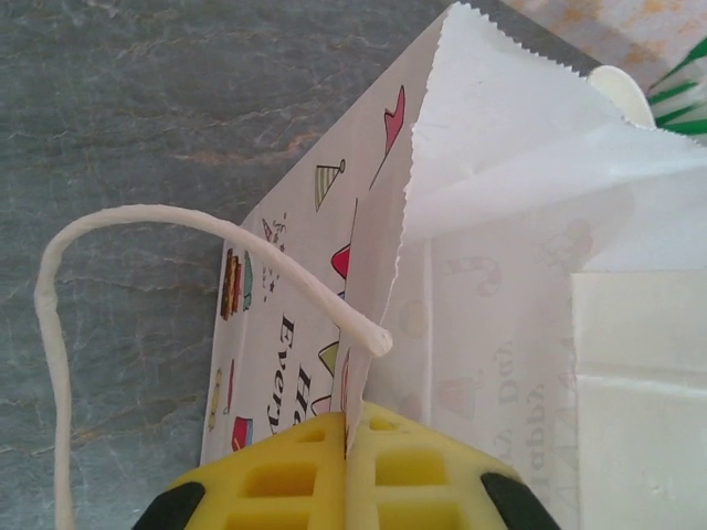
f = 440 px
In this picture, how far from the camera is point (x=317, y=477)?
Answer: 0.06 m
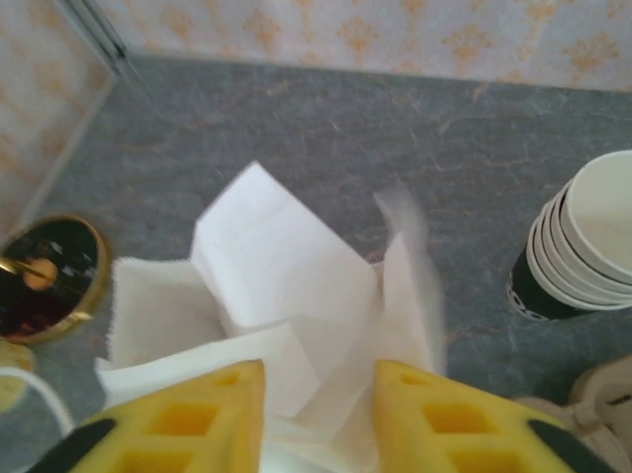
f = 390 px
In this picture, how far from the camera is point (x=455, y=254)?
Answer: 0.41 m
